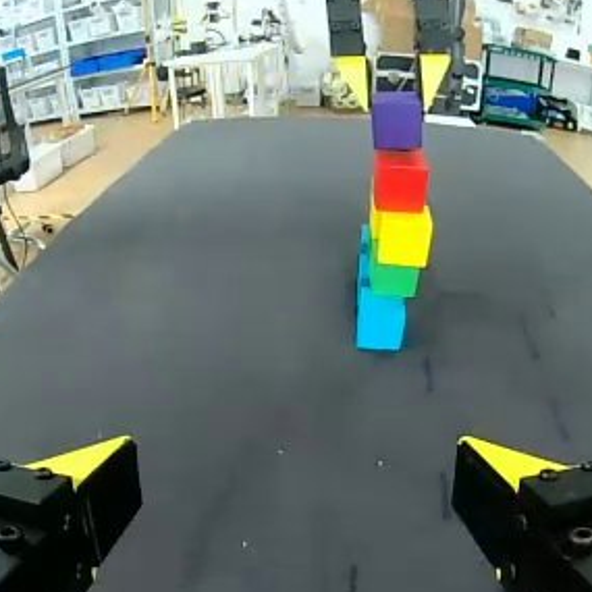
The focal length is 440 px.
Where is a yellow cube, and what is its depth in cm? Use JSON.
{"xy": [404, 233], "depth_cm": 25.8}
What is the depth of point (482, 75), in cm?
355.2
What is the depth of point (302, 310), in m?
0.329
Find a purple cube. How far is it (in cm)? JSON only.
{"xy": [397, 109], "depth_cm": 24.2}
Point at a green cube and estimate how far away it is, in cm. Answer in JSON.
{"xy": [397, 283], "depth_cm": 27.3}
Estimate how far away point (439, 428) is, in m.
0.239
